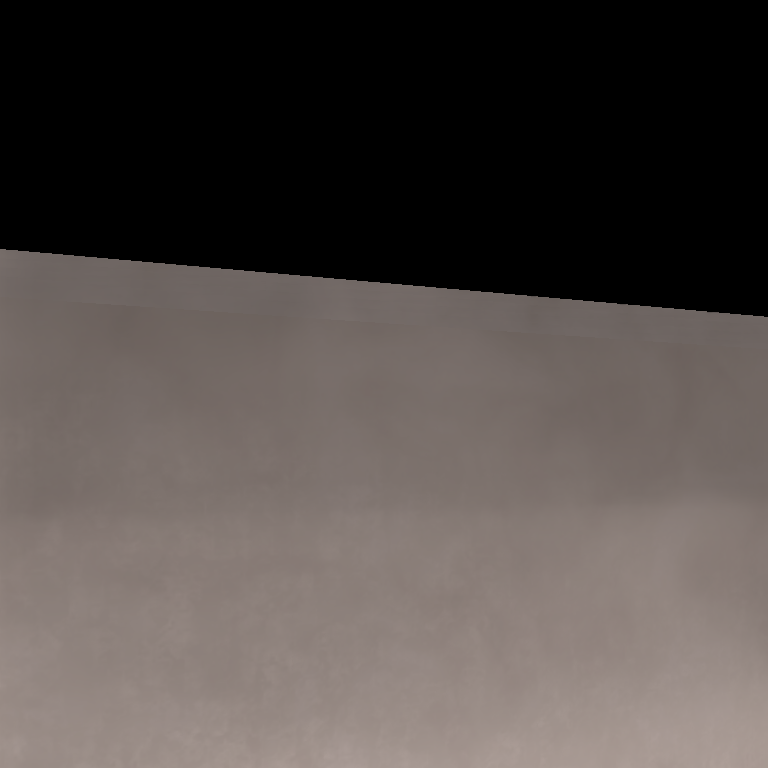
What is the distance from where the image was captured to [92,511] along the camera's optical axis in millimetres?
1462

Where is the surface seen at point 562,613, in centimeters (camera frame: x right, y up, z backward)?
(48.1, -61.8, -183.3)

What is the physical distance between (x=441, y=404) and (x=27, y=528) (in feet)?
3.20

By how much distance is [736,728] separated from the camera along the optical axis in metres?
2.02

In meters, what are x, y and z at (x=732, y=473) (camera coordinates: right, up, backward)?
(1.041, -0.267, -2.032)

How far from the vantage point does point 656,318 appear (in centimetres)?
195.4

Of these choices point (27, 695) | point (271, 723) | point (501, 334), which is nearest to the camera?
point (27, 695)

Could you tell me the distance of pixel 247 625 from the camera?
5.128ft

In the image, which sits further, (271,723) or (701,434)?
(701,434)

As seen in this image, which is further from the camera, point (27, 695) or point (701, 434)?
point (701, 434)

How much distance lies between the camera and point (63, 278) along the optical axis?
4.768ft

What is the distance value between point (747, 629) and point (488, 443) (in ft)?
3.40

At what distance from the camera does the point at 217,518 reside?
1.55m

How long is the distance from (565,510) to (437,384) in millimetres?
506

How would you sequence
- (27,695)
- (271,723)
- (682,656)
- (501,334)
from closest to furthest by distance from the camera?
(27,695) → (271,723) → (501,334) → (682,656)

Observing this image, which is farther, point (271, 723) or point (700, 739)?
point (700, 739)

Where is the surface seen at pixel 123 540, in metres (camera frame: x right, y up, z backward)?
(-0.567, -0.341, -1.481)

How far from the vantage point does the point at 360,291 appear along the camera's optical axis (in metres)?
1.67

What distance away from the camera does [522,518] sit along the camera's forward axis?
1.80 m

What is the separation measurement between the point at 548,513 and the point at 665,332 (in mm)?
635

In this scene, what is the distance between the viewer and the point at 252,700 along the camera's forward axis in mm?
1563

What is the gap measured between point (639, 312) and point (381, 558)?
1003mm

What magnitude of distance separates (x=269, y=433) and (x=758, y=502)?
1.50 metres
